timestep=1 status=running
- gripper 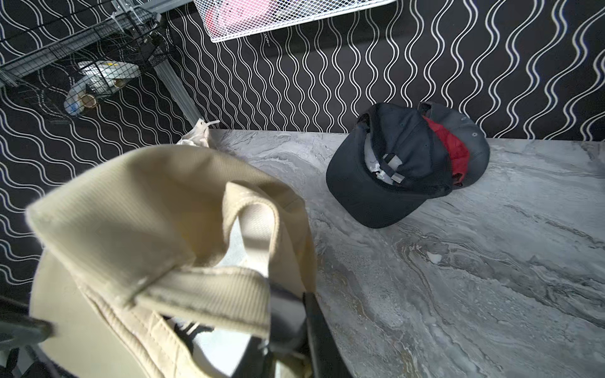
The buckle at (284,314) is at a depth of 7.6 centimeters.
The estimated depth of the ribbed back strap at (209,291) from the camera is 8.8 centimeters.
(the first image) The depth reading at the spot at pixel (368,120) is 40.0 centimeters.
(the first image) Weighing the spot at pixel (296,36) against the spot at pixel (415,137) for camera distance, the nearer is the spot at pixel (415,137).
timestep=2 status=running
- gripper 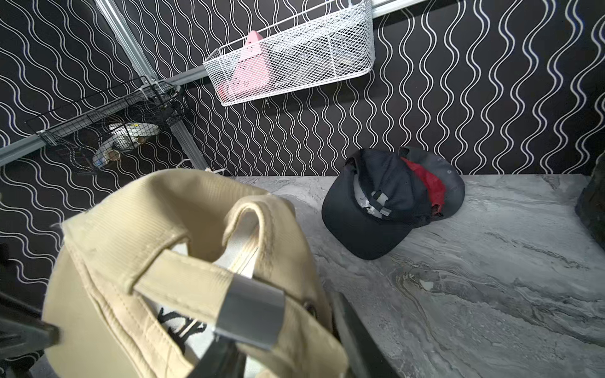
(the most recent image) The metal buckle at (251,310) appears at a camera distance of 6.8 centimeters.
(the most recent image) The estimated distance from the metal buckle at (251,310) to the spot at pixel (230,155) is 87.7 centimeters.
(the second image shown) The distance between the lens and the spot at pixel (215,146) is 90.0 centimeters.
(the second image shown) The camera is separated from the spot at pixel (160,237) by 10.4 centimeters.
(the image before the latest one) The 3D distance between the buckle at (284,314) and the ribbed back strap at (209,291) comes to 3.4 centimeters.
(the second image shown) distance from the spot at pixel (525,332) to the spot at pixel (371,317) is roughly 20.5 centimeters
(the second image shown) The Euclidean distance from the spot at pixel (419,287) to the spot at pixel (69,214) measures 90.2 centimeters.
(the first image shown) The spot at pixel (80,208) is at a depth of 8.6 centimeters.
